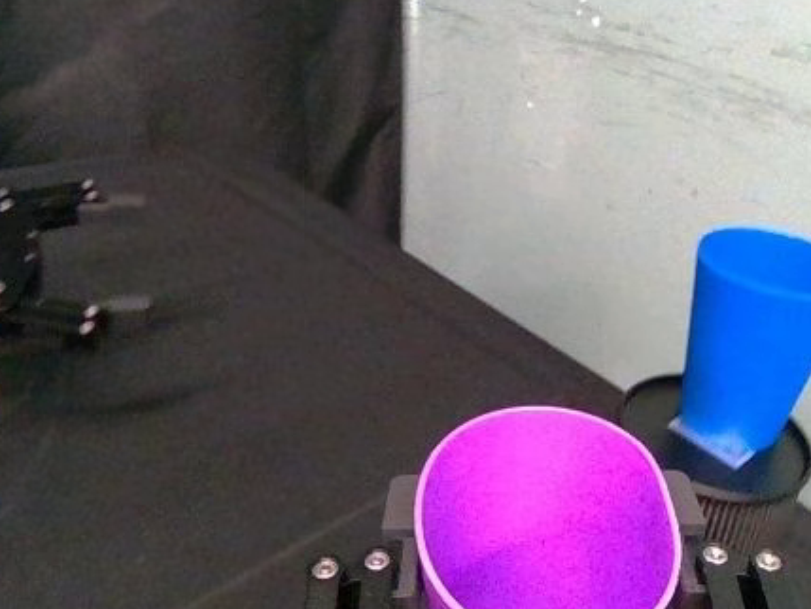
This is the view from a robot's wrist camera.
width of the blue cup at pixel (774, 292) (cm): 5
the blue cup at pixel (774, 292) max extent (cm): 10
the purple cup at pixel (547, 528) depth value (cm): 17
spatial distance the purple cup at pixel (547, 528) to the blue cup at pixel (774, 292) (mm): 150
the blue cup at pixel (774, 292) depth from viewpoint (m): 0.28
